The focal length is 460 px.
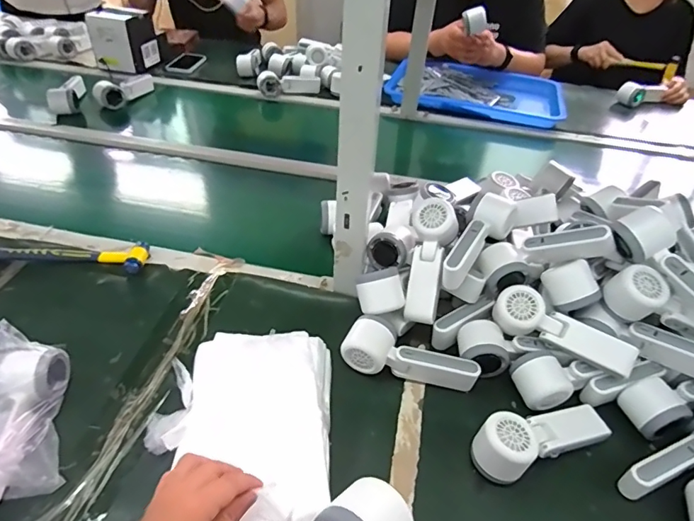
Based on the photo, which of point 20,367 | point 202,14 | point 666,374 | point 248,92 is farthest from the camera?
point 202,14

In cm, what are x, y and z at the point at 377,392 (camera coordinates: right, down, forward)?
(3.8, 16.2, 56.9)

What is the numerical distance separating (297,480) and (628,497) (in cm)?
35.2

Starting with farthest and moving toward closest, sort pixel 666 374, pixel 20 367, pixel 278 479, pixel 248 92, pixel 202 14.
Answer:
pixel 202 14
pixel 248 92
pixel 666 374
pixel 20 367
pixel 278 479

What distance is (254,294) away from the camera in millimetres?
668

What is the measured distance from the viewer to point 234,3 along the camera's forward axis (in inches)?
53.02

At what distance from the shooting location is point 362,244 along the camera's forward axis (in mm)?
636

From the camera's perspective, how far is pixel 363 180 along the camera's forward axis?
567mm

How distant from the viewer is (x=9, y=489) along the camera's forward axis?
462 mm

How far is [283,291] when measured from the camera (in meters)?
0.67

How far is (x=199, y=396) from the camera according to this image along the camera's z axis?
0.52 metres

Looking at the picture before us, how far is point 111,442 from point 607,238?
616 mm

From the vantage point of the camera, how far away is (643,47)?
1.54 metres

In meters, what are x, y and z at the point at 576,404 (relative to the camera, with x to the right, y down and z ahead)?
(0.276, 0.173, 0.557)

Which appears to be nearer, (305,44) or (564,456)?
(564,456)

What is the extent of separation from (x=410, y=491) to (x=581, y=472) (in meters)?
0.20

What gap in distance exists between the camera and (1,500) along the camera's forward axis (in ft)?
1.50

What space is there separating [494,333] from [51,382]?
1.742 ft

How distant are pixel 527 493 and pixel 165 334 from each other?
19.03 inches

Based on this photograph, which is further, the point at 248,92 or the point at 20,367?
the point at 248,92

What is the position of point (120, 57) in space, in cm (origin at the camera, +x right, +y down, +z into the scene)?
(-61.9, -55.3, 126.4)

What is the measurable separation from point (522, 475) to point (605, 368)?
0.553 ft

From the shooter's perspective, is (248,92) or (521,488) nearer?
(521,488)
